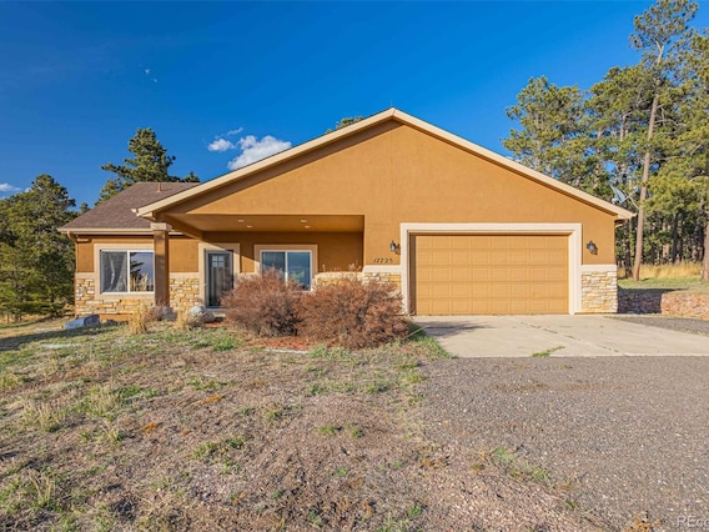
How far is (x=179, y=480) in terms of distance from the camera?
8.56 ft

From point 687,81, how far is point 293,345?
28.7 metres

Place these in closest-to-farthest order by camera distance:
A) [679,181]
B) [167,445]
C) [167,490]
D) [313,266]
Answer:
[167,490] → [167,445] → [313,266] → [679,181]

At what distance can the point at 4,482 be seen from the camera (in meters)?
2.63

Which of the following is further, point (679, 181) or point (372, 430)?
point (679, 181)

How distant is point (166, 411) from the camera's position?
12.6ft

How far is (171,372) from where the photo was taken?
528cm

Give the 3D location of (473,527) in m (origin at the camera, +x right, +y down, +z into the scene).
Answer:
(0.65, 1.43, 2.11)

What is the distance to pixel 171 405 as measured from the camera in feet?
13.2

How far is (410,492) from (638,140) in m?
28.7

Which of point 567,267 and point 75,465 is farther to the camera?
point 567,267

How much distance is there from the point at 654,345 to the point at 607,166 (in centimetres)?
2756

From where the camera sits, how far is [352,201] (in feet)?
34.4

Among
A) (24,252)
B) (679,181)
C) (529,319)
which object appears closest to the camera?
(529,319)

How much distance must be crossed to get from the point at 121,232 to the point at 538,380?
41.8 feet

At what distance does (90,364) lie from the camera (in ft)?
18.8

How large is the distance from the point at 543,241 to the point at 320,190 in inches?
254

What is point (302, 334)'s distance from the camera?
766cm

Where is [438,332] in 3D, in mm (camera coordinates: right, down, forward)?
(1790, 1412, 8178)

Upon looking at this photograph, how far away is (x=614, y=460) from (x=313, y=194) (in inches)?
349

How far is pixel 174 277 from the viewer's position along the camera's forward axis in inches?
507

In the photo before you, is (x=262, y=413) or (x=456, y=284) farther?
(x=456, y=284)

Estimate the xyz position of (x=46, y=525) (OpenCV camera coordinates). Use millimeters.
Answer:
(-1724, 1451, 2186)
